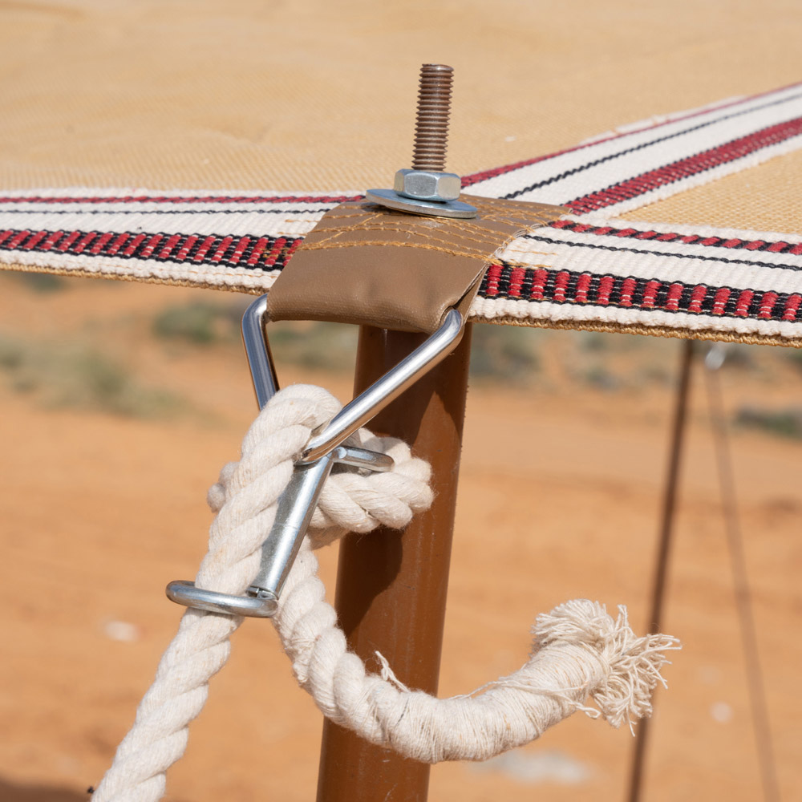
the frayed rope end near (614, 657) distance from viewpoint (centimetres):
35.6
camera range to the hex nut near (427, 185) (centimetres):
40.2
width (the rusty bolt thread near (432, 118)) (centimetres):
0.8
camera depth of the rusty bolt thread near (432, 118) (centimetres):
40.2
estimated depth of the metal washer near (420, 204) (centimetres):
39.7
